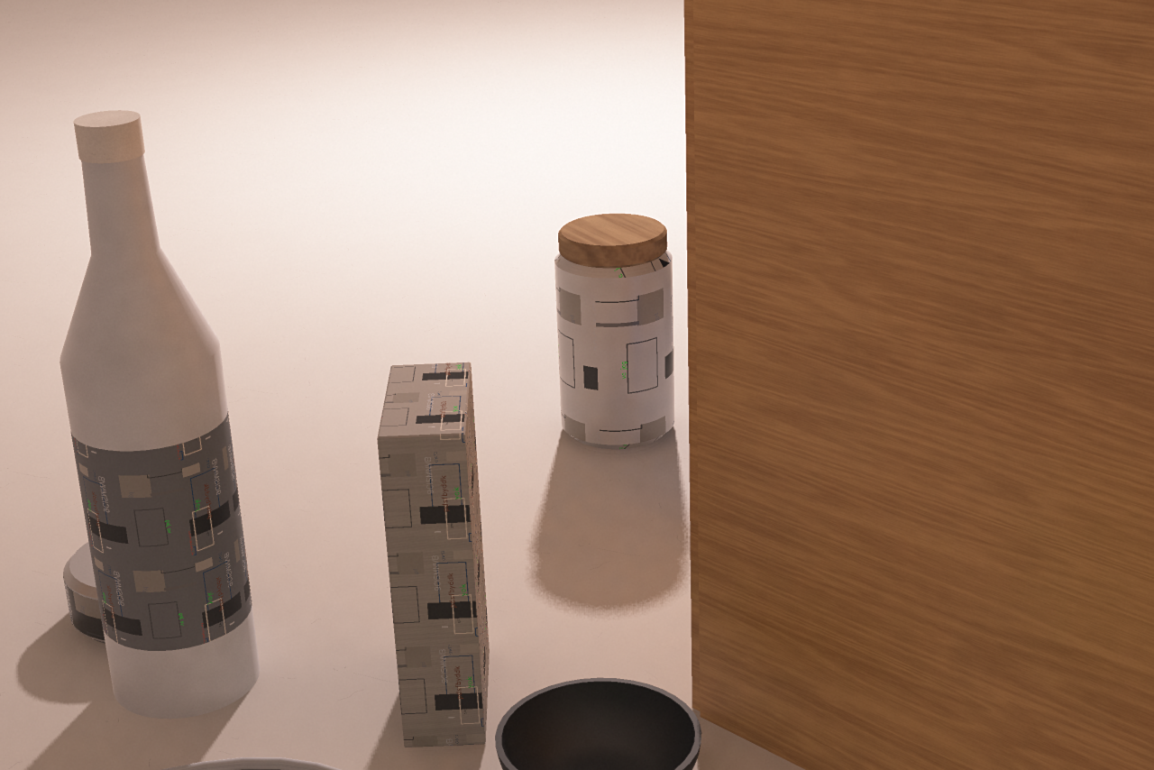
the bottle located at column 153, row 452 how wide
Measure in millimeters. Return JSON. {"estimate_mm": 74}
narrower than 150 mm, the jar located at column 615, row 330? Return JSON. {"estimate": true}
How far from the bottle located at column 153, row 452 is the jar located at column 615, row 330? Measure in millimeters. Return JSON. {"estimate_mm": 375}
